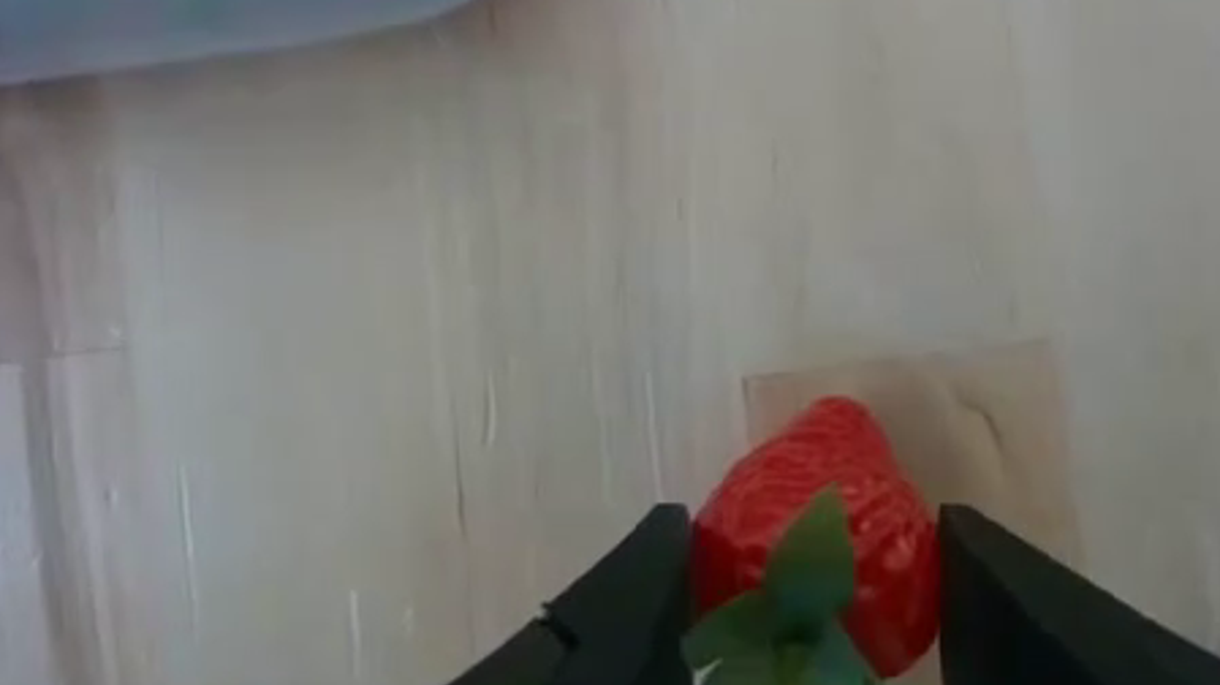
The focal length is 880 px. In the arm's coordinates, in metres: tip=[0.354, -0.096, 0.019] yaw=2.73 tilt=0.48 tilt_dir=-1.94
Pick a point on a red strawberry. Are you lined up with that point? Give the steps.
Red strawberry: pixel (816, 555)
Spot straight below the gripper: (811, 544)
Offset right in the image ≈ 0.000 m
Offset up in the image ≈ -0.001 m
Image right, in the arm's axes = (cos(yaw), sin(yaw)) = (cos(2.73), sin(2.73)) = (-0.916, 0.400)
Image up, in the arm's axes = (-sin(yaw), cos(yaw)) = (-0.400, -0.916)
Move = offset right · image right + offset up · image up = 0.000 · (-0.916, 0.400) + (-0.001) · (-0.400, -0.916) = (0.000, 0.001) m
New position = tip + move = (0.354, -0.096) + (0.000, 0.001) = (0.354, -0.095) m
Length of the move = √(0.000² + 0.001²) = 0.001 m
Lined up (within 0.02 m)? 0.001 < 0.02, so yes
